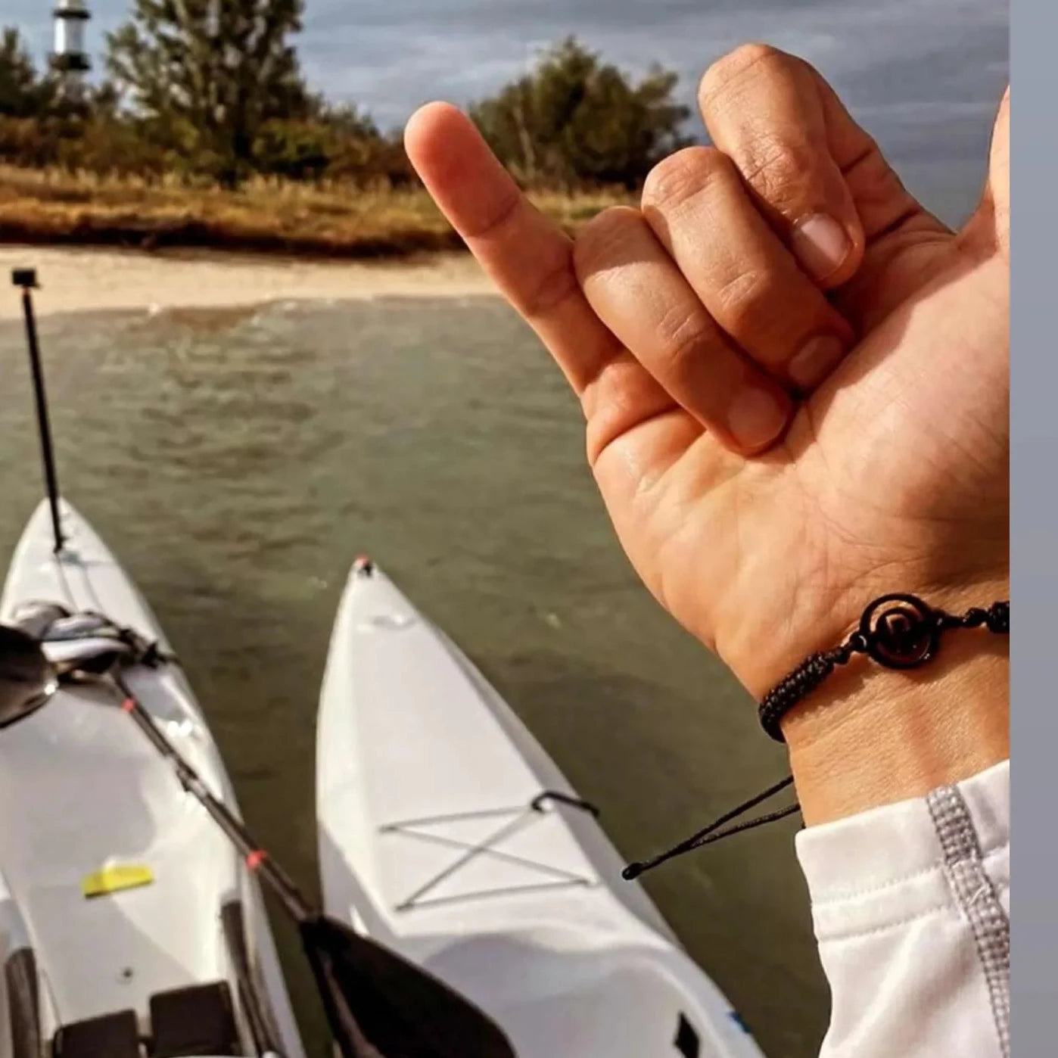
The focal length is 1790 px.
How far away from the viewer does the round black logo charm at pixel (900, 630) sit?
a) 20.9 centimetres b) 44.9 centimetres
b
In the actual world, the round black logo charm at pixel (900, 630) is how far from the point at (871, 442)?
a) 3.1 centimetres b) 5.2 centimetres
b
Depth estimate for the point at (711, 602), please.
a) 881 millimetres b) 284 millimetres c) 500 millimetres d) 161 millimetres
c
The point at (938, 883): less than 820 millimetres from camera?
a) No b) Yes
b
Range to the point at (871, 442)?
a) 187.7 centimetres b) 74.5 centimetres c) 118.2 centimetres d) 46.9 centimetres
d
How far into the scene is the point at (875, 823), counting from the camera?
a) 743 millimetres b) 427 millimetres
b
